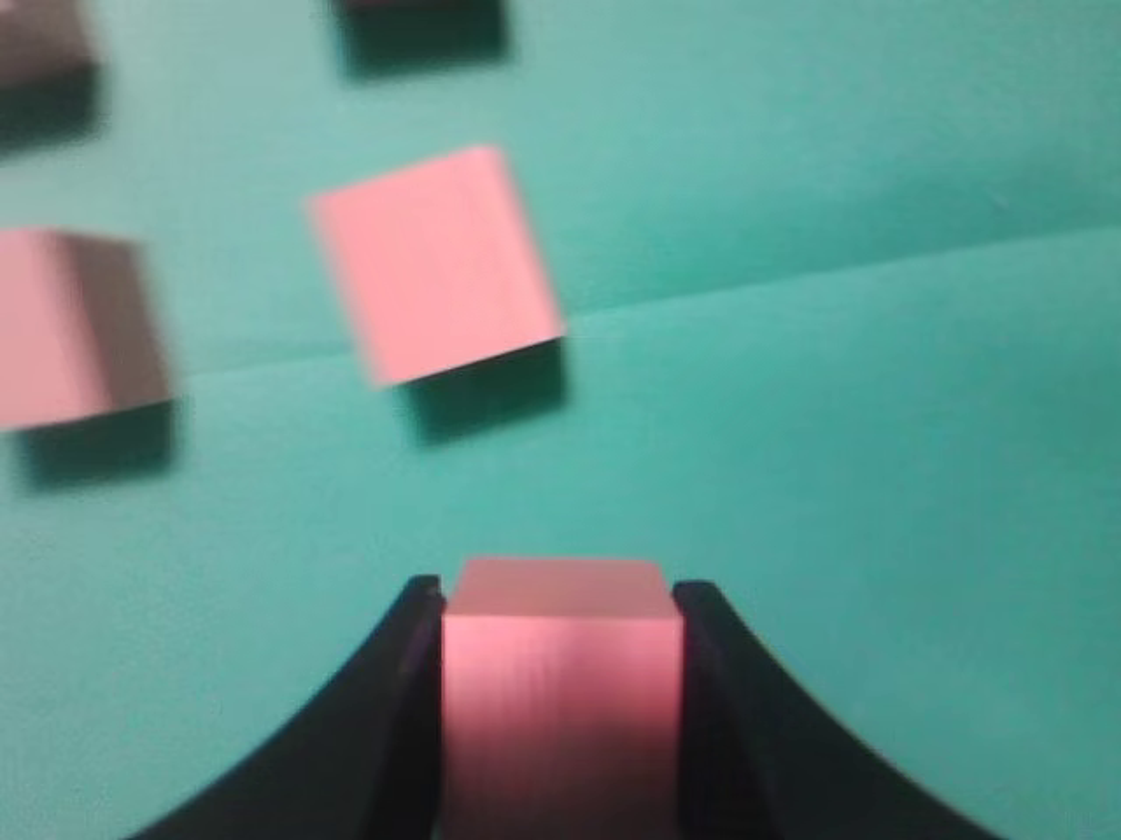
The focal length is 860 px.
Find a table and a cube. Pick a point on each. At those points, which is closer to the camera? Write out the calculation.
Table: at (843, 455), depth ≈ 15.9 cm
Cube: at (557, 690), depth ≈ 10.3 cm
Compare the depths: 10.3 < 15.9
Closer to the camera: cube
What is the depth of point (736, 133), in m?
0.15
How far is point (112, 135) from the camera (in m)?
0.15
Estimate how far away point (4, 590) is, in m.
0.16
